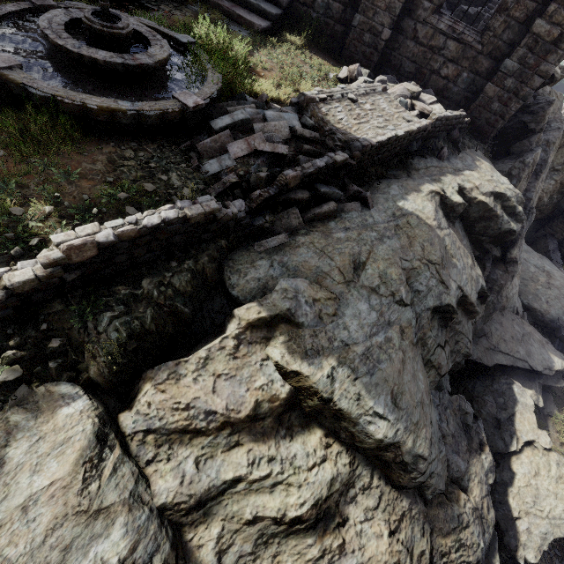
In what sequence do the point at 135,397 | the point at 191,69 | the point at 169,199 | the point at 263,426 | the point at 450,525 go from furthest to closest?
the point at 191,69, the point at 450,525, the point at 169,199, the point at 263,426, the point at 135,397

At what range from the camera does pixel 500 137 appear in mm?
11578

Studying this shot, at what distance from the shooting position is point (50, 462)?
2.57m

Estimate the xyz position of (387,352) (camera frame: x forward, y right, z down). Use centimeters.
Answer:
(433, 162, 108)

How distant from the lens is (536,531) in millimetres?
7367

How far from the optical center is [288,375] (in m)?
3.75

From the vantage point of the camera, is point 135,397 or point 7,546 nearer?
point 7,546

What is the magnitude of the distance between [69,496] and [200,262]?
2.73 metres

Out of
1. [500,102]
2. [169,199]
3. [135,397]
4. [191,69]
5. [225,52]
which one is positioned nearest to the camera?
[135,397]

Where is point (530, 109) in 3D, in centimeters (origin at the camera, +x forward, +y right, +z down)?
(1110, 977, -678)

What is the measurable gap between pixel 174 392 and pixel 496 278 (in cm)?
1138

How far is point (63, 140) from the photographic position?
13.9 feet

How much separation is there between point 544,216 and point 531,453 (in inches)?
800

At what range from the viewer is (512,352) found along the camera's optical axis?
36.6 feet

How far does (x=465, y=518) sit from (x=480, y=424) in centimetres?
245

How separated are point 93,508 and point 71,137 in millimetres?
4883

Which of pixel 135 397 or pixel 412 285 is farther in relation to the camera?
pixel 412 285

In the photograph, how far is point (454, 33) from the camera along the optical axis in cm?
909

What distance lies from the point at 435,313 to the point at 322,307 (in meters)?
3.08

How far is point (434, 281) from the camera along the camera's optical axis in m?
5.68

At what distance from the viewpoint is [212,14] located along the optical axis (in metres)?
8.92

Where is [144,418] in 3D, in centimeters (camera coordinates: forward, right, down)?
(315, -153, 152)

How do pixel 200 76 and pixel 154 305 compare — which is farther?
pixel 200 76
